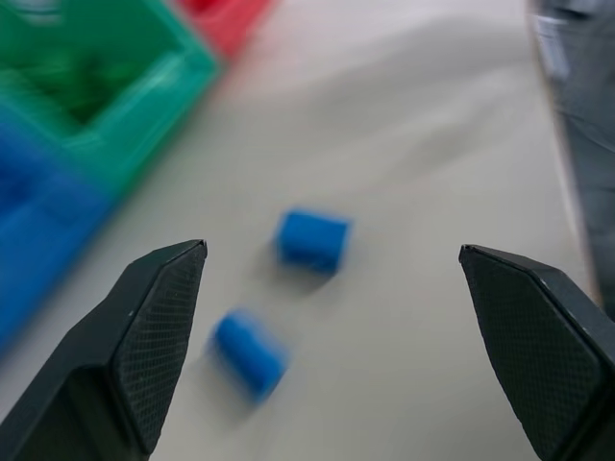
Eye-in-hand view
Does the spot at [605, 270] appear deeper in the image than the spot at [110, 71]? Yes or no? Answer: no
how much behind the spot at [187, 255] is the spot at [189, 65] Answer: roughly 14.6 centimetres
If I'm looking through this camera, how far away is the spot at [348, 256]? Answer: roughly 18.0 centimetres
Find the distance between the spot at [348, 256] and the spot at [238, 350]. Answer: roughly 6.6 centimetres
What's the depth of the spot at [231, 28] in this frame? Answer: roughly 26.1 centimetres
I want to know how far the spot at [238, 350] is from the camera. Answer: roughly 14.8 centimetres
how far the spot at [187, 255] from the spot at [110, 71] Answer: roughly 22.9 centimetres
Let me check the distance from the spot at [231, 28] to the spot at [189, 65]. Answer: roughly 5.1 centimetres
